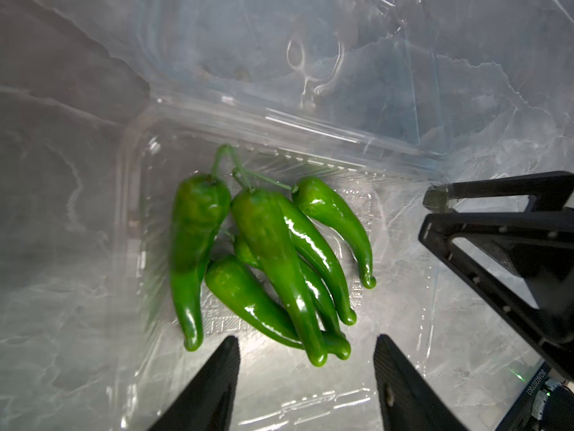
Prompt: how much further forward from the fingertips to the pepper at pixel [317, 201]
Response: 6.9 cm

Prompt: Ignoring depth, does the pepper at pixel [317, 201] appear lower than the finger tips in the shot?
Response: No

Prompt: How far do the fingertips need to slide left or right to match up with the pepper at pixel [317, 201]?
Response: Right by 0.5 cm

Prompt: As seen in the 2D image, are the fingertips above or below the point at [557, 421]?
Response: Above

